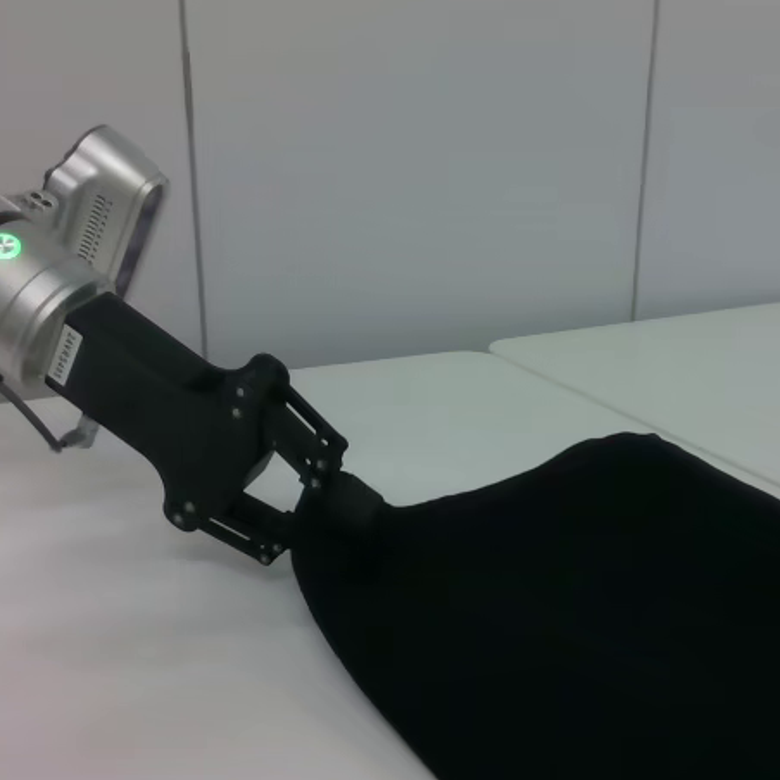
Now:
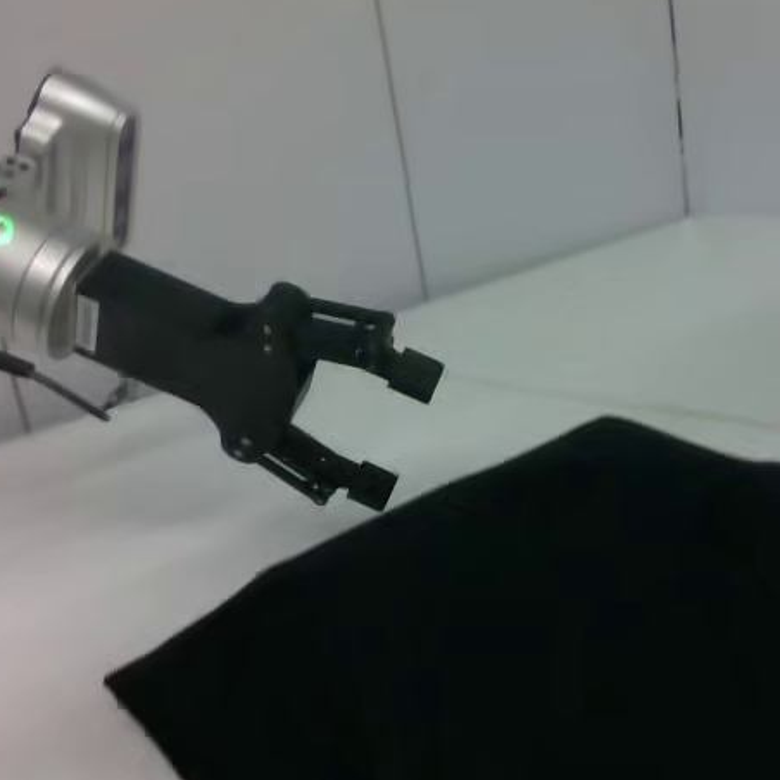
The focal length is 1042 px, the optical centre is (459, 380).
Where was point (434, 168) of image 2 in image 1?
[671, 179]
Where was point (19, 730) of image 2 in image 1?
[95, 760]
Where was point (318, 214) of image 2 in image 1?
[537, 208]
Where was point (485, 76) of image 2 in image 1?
[752, 90]
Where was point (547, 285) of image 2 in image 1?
[767, 331]
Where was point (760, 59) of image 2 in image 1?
out of view
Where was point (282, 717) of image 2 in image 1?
out of view
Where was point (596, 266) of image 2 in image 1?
out of view
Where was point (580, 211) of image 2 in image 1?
out of view
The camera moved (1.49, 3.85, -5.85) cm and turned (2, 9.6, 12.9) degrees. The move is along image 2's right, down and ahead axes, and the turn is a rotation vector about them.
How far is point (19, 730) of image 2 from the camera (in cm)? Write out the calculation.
Match in image 1: (95, 760)
Lens distortion: small
Without the rotation = (95, 760) rotated by (-2, -9.6, -12.9) degrees = (-11, 929)
Disparity in y = 929 - 730 = 199 px
Pixels from centre = 929 - 380 = 549 px
Depth = (focal length × move down - pixels from centre × move ahead) / disparity = (1042 × 3.85 - 549 × (-5.85)) / 199 = (4011.7 - (-3211.65)) / 199 = 7223.35 / 199 = 36.3 cm
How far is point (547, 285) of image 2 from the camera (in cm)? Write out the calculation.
Match in image 1: (767, 331)
Lens distortion: small
Without the rotation = (767, 331) rotated by (-2, -9.6, -12.9) degrees = (572, 322)
Disparity in y = 322 - 285 = 37 px
Pixels from centre = 322 - 380 = -58 px
Depth = (focal length × move down - pixels from centre × move ahead) / disparity = (1042 × 3.85 - (-58) × (-5.85)) / 37 = (4011.7 - 339.3) / 37 = 3672.4 / 37 = 99.3 cm
